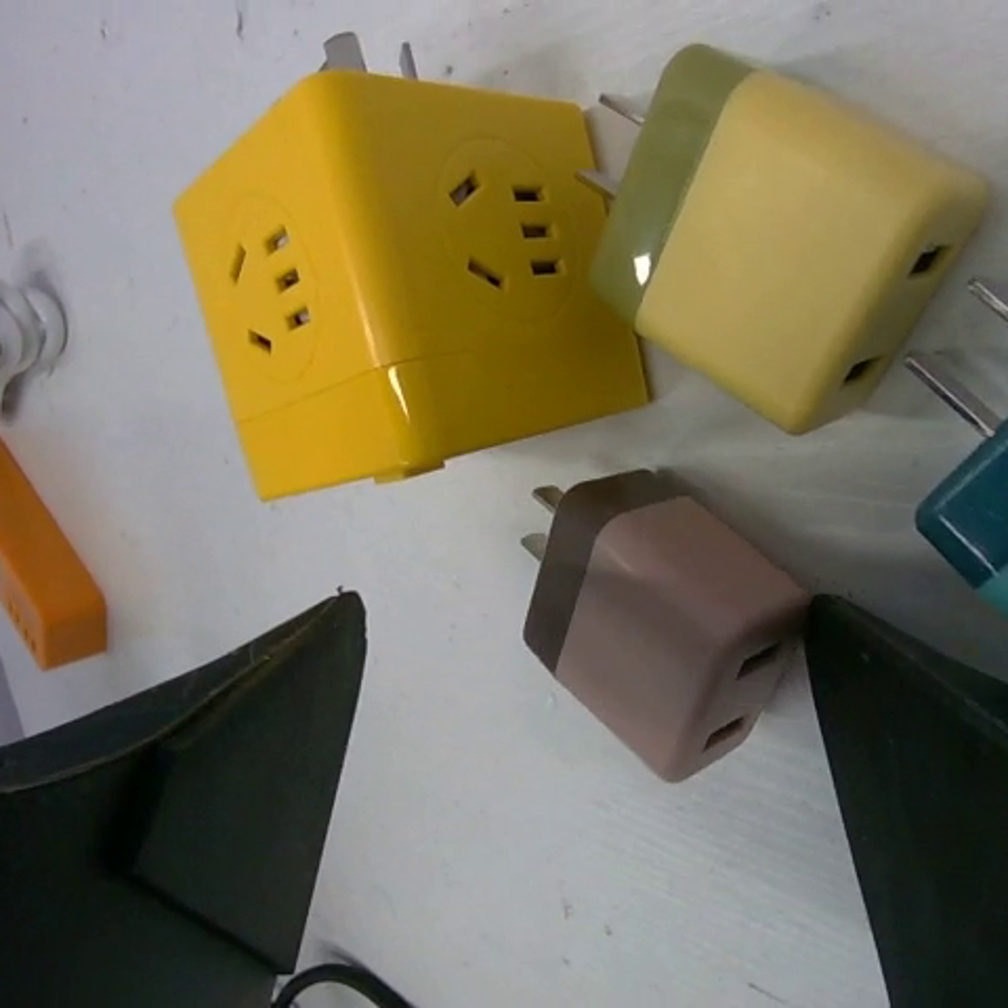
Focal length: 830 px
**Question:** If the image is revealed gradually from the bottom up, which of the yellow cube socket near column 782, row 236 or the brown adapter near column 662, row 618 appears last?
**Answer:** The yellow cube socket

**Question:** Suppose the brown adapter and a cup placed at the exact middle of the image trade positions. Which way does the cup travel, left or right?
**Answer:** Right

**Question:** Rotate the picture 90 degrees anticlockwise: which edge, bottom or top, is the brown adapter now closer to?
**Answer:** Top

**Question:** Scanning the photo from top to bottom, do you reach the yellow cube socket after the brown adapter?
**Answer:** No

